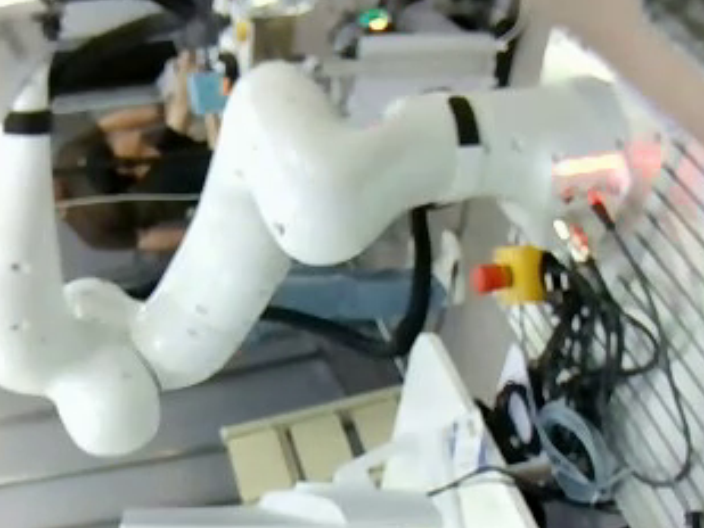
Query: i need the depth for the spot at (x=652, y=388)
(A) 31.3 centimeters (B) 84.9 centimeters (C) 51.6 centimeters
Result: B
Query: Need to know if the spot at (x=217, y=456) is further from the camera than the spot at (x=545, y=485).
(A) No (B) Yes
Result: B
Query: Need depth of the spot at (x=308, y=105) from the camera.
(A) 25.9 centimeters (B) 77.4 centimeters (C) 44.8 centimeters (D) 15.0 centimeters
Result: B
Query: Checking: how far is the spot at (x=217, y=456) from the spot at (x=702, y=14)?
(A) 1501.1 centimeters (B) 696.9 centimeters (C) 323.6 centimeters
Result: C
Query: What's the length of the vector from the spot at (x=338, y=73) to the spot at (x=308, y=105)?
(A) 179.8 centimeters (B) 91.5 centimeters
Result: A
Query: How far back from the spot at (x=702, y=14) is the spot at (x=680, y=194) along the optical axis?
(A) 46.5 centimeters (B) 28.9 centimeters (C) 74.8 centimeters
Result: B
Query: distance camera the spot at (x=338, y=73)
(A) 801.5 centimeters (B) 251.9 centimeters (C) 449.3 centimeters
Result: B
